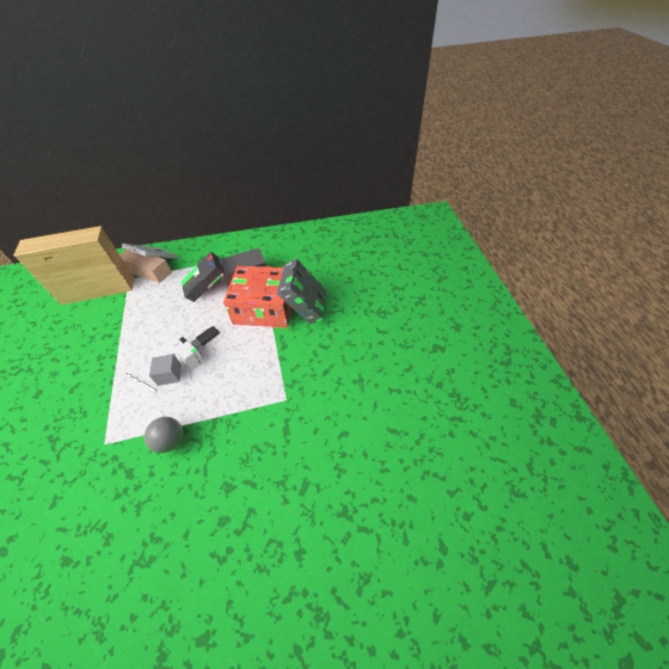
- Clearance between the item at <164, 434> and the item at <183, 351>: 3.2 in
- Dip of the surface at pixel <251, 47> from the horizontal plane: 90 deg
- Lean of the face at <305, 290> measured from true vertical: 32 deg
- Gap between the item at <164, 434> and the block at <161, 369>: 2.5 in
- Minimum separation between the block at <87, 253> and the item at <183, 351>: 6.6 in
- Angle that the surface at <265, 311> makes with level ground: 90 deg
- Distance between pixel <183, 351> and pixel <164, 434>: 4.8 in
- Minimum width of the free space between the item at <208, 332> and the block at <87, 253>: 6.9 in
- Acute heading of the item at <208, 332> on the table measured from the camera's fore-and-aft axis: 46 deg
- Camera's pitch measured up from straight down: 38 deg
